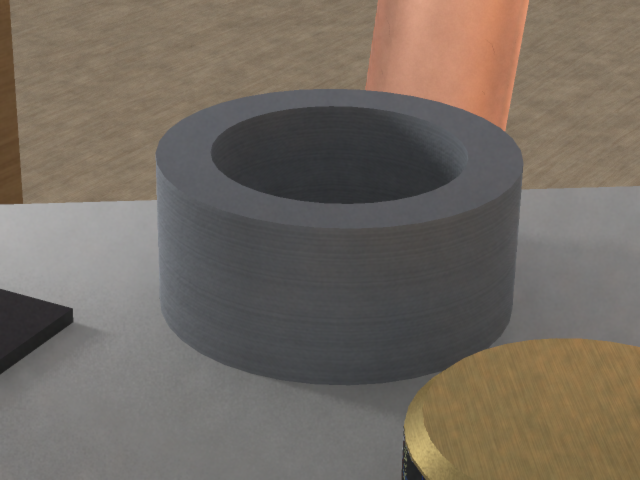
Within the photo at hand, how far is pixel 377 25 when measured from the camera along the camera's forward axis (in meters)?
0.823

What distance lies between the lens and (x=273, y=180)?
518 mm

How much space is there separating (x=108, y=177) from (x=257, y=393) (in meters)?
3.209

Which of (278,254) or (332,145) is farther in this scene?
(332,145)

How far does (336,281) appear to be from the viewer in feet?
1.434

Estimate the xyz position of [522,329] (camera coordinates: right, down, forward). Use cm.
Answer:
(6.0, 2.7, 48.2)

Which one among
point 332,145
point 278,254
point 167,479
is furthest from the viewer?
point 332,145

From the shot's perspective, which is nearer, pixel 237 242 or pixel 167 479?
pixel 167 479

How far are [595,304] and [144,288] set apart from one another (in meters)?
0.139

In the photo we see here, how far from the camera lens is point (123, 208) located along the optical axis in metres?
0.556

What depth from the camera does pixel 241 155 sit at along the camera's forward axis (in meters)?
0.505

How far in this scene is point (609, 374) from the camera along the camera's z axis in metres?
0.388

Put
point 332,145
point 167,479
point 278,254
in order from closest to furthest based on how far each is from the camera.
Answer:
point 167,479, point 278,254, point 332,145

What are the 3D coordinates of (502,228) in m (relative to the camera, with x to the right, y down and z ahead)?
(0.052, -0.003, 0.459)

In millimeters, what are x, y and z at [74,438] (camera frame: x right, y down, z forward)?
(-64, 52, 424)

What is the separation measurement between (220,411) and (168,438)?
0.019 m

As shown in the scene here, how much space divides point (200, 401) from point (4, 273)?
0.332ft

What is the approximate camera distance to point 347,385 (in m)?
0.451

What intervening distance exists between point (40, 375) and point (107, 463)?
0.050 meters

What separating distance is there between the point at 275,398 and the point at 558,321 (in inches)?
3.79

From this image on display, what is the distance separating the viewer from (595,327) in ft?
1.588

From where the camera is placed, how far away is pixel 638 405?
37.6 cm
